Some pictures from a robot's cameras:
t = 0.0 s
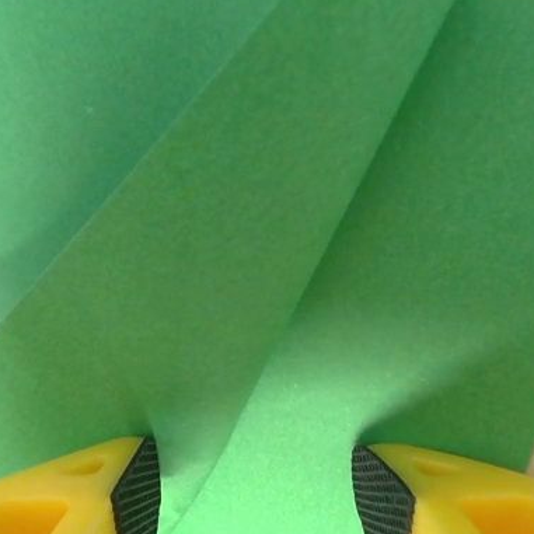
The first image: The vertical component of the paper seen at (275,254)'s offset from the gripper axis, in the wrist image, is 4.0 cm up.
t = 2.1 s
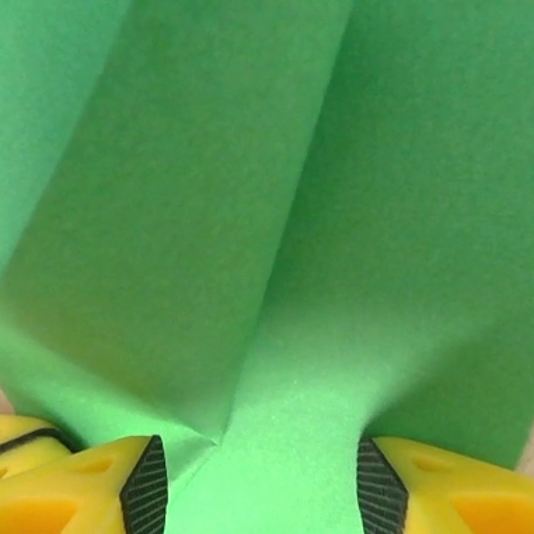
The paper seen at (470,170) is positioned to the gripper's right.
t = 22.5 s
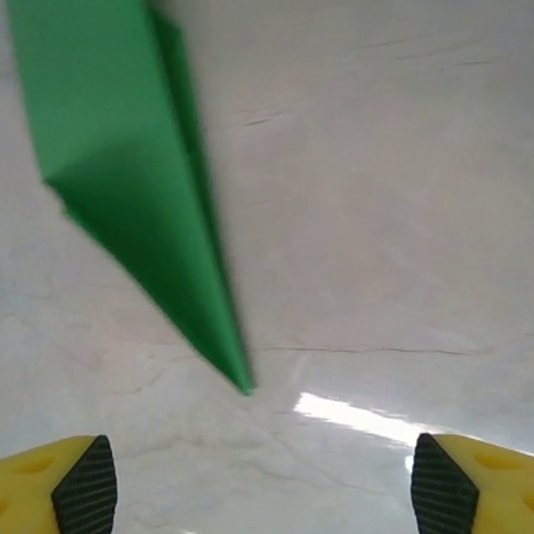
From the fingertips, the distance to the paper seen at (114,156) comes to 16.4 cm.
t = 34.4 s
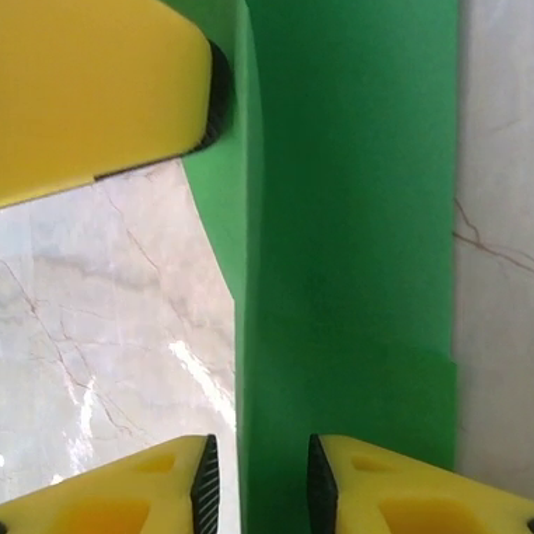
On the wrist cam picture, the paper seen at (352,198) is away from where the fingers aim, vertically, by 4.1 cm up.
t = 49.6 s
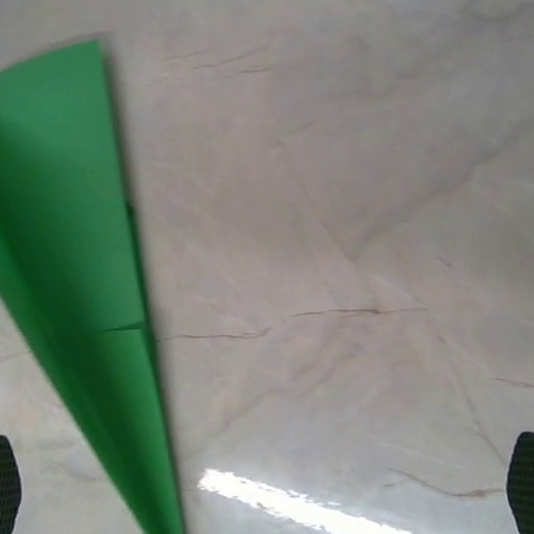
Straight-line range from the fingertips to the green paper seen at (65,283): 13.9 cm.
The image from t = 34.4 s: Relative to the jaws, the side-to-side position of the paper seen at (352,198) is 1.5 cm right.
